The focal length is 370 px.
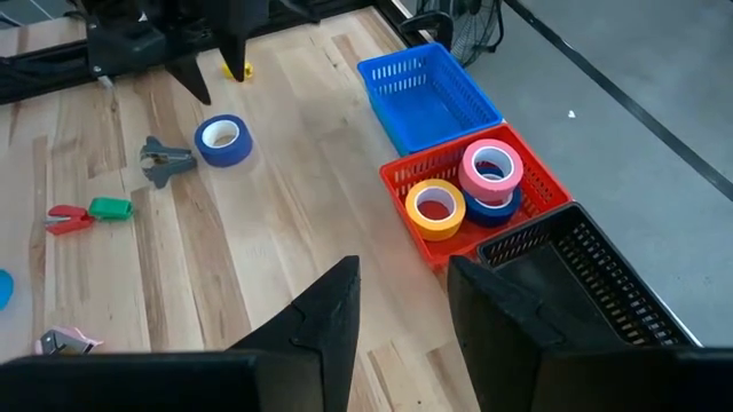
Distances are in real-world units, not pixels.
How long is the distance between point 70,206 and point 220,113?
198 mm

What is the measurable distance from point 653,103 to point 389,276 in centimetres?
196.1

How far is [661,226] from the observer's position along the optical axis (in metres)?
1.361

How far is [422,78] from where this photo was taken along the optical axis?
49.7 centimetres

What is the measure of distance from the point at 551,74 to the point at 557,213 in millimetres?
1775

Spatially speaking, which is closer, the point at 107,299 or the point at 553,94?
the point at 107,299

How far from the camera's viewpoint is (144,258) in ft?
1.242

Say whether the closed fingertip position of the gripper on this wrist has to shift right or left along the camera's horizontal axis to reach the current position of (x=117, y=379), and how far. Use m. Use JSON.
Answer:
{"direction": "left", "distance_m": 0.035}

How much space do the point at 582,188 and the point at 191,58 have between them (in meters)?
1.489

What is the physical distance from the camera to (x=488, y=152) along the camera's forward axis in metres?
0.383

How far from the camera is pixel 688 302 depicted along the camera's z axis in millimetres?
1208

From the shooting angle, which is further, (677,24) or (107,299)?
(677,24)

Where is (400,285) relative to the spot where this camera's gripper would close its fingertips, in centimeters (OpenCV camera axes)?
(1.6, 6.0, 25.3)

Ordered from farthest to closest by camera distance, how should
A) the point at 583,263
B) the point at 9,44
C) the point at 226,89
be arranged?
the point at 9,44 > the point at 226,89 > the point at 583,263

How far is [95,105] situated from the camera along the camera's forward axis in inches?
19.51

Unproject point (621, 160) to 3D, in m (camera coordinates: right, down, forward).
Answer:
(1.035, -0.189, 1.524)

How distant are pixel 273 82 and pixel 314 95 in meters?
0.066

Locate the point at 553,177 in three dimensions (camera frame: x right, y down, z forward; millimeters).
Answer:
(175, -27, 357)

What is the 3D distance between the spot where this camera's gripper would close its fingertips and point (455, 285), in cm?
1.7

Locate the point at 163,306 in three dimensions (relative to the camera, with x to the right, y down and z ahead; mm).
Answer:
(-203, 97, 353)

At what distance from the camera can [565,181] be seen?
1465 mm

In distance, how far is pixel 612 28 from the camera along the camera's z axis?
6.739ft

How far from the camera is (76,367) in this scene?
3.4 cm

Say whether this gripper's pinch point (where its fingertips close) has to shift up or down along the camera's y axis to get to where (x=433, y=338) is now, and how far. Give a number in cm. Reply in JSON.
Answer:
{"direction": "down", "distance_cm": 10.2}

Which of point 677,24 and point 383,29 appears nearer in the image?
point 383,29

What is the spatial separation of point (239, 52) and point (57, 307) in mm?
315

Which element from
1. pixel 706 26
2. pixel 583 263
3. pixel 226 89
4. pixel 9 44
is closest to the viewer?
pixel 583 263
